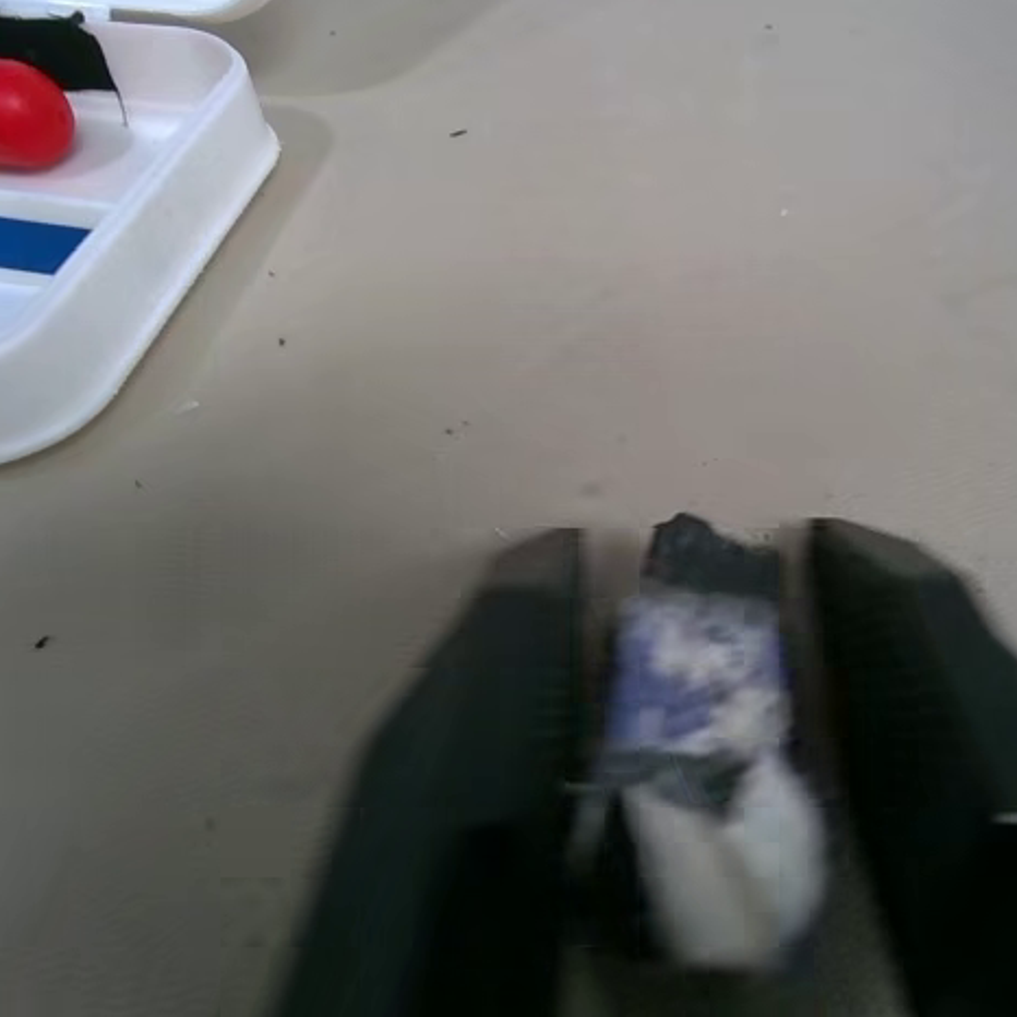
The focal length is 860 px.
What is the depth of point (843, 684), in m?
0.09
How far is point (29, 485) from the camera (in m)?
0.12
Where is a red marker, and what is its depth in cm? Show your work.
Position in the image: (7, 116)
Edges: (7, 60), (7, 166)
Span in pixels = 166 - 60 = 106 px
Physical span ~ 1.7 cm
Depth = focal length * physical span / span in pixels = 860 * 1.7 / 106 = 13.8 cm
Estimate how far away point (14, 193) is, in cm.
14.5
